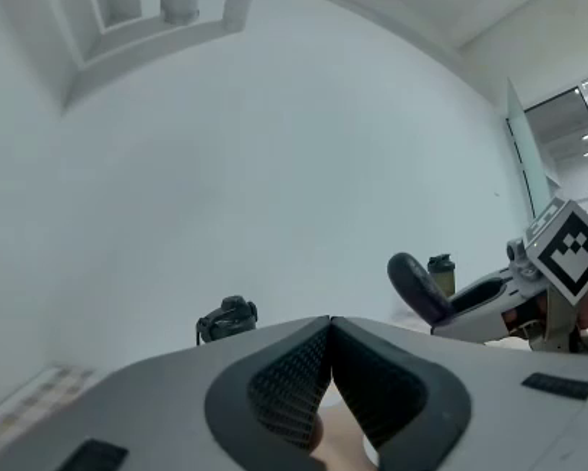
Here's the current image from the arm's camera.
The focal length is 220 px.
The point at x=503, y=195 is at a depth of 125 centimetres.
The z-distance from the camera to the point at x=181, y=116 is 59 centimetres.
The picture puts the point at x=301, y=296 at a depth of 67 centimetres.
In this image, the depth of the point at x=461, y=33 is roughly 154 centimetres.
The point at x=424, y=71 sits 107 centimetres from the camera.
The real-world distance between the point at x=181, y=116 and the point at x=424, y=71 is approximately 154 centimetres.
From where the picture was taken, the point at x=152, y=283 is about 55 centimetres away.
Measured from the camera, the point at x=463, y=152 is 109 centimetres away.
